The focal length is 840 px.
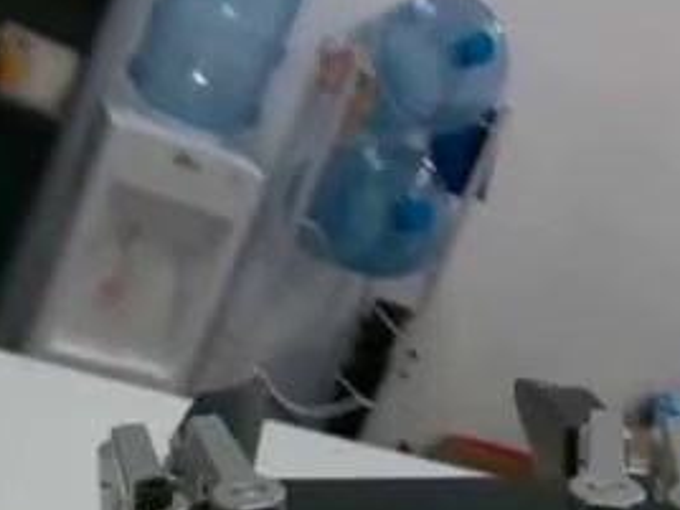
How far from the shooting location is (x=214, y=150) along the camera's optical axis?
1517mm

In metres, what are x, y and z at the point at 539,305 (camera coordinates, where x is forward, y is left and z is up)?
(2.274, -0.544, -0.135)

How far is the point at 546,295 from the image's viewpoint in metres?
2.275

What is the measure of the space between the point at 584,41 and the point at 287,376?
1.135 metres

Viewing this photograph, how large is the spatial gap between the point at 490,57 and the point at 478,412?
1.141m

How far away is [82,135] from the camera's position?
167.7cm

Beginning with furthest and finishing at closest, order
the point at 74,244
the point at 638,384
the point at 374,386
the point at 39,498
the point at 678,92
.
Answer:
the point at 638,384 > the point at 678,92 > the point at 374,386 > the point at 74,244 > the point at 39,498

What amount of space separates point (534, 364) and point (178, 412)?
5.928 ft

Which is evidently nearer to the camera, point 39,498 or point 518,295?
point 39,498

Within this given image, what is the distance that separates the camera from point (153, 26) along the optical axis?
1516 millimetres

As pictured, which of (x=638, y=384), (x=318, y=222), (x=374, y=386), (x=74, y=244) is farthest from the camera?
(x=638, y=384)

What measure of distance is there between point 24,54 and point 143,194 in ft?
1.076

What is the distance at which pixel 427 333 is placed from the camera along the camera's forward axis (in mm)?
2192

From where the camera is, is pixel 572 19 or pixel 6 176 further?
pixel 572 19

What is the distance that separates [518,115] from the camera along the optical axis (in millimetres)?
2092

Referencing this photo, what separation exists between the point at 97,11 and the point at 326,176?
1.933 feet

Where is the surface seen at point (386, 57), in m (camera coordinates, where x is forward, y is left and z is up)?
(1.601, -0.092, 0.386)

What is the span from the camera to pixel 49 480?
0.496 m

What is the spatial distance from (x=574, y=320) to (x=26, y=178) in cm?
147.2

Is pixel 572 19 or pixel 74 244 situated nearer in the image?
pixel 74 244

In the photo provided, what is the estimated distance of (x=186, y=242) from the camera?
1.542m

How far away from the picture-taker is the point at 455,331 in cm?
221.7

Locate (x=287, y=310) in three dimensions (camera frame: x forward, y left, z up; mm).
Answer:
(2056, 126, -133)
